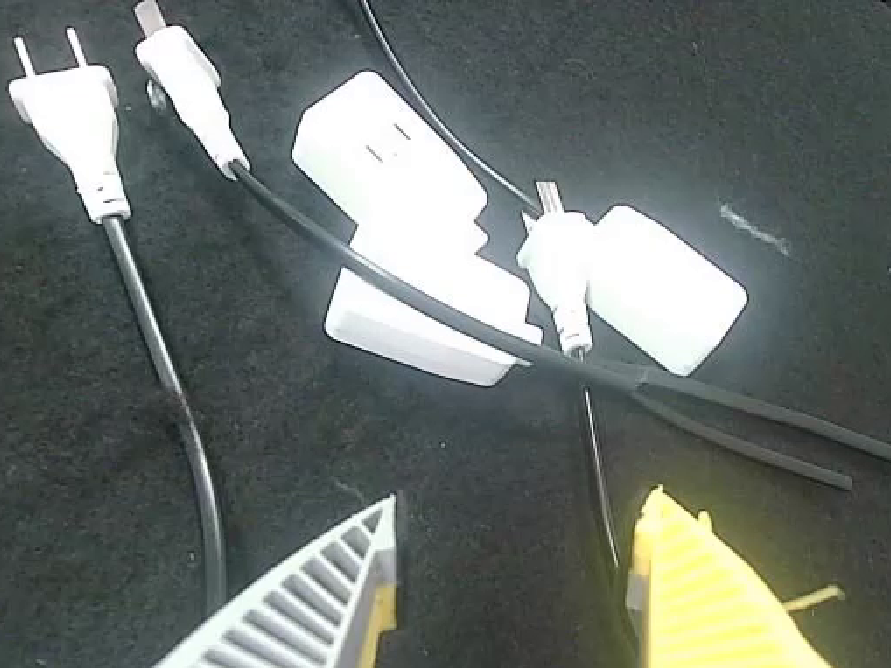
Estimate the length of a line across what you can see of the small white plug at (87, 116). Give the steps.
Real size: about 2.1 cm
Endpoints: (46, 145), (116, 97)
Apparent size = sqrt((116 - 46)^2 + (145 - 97)^2) = 85 px
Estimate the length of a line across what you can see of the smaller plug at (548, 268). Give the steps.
Real size: about 1.8 cm
Endpoints: (524, 268), (588, 269)
Apparent size = sqrt((588 - 524)^2 + (269 - 268)^2) = 64 px
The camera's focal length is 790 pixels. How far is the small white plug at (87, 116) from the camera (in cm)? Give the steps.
Depth = focal length * real size / apparent size = 790 * 2.1 / 85 = 19.5 cm
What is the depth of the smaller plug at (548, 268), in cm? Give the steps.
Depth = focal length * real size / apparent size = 790 * 1.8 / 64 = 22.2 cm
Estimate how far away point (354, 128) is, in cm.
20.5
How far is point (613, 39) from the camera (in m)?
0.283
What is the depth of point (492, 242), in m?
0.233
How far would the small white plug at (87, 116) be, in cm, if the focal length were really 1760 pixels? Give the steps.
Depth = focal length * real size / apparent size = 1760 * 2.1 / 85 = 43.5 cm
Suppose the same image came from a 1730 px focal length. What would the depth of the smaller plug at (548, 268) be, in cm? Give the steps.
Depth = focal length * real size / apparent size = 1730 * 1.8 / 64 = 48.7 cm
